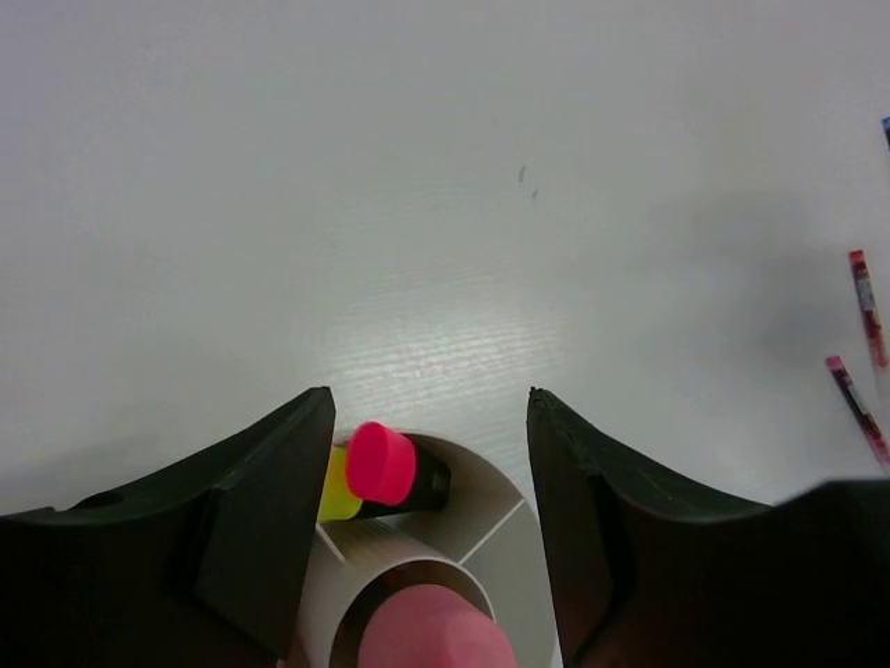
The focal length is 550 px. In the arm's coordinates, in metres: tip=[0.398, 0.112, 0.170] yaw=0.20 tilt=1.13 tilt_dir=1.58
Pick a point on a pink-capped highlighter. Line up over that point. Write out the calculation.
Pink-capped highlighter: at (381, 464)
Spot straight below the gripper: (385, 414)
Offset right in the image ≈ -0.001 m
Offset up in the image ≈ -0.017 m
Image right, in the arm's axes = (cos(yaw), sin(yaw)) = (cos(0.20), sin(0.20)) = (0.980, 0.199)
Image up, in the arm's axes = (-sin(yaw), cos(yaw)) = (-0.199, 0.980)
Move = offset right · image right + offset up · image up = -0.001 · (0.980, 0.199) + (-0.017) · (-0.199, 0.980) = (0.002, -0.017) m
Goal = tip + move = (0.398, 0.112) + (0.002, -0.017) = (0.400, 0.095) m
Distance to move = √(0.002² + (-0.017)²) = 0.017 m
Lined up before the move (within 0.02 m)? 0.017 < 0.02, so yes
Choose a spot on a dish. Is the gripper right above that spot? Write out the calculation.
Dish: at (501, 529)
Spot straight below the gripper: (385, 414)
Offset right in the image ≈ 0.058 m
Offset up in the image ≈ -0.044 m
Image right, in the arm's axes = (cos(yaw), sin(yaw)) = (cos(0.20), sin(0.20)) = (0.980, 0.199)
Image up, in the arm's axes = (-sin(yaw), cos(yaw)) = (-0.199, 0.980)
Move = offset right · image right + offset up · image up = 0.058 · (0.980, 0.199) + (-0.044) · (-0.199, 0.980) = (0.066, -0.032) m
Goal = tip + move = (0.398, 0.112) + (0.066, -0.032) = (0.464, 0.080) m
Distance to move = √(0.066² + (-0.032)²) = 0.073 m
Lined up (within 0.02 m)? 0.073 ≥ 0.02, so no
